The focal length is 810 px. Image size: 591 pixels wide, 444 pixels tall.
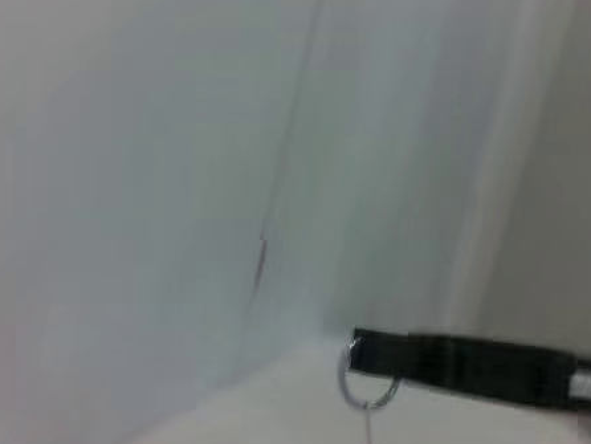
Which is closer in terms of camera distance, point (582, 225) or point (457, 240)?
point (457, 240)

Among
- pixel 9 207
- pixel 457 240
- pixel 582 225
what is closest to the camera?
pixel 9 207

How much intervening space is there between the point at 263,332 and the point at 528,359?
1.242ft

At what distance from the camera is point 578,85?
139.9cm

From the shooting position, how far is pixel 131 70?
461mm

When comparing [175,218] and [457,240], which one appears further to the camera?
[457,240]

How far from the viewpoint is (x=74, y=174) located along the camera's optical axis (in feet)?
1.477

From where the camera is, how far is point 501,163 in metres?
1.294

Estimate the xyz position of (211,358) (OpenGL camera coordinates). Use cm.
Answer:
(-7.2, -11.6, -68.6)

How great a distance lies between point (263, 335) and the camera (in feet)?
2.509

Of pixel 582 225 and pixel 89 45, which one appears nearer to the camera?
pixel 89 45

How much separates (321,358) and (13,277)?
0.453 meters

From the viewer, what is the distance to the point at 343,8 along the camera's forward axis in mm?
664

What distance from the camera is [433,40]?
0.871 m

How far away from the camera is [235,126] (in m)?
0.581

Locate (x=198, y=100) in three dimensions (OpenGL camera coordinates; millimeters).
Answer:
(-64, 80, -530)

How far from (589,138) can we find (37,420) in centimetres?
114.7

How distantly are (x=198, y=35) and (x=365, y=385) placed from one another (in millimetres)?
431

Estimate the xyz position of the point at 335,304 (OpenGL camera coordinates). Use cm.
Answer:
(4.5, -9.3, -90.9)

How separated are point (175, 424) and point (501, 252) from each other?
95.6 cm

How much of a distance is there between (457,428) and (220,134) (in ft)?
1.258

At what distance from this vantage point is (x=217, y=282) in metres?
0.646

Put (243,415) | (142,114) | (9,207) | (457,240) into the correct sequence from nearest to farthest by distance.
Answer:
(9,207), (142,114), (243,415), (457,240)
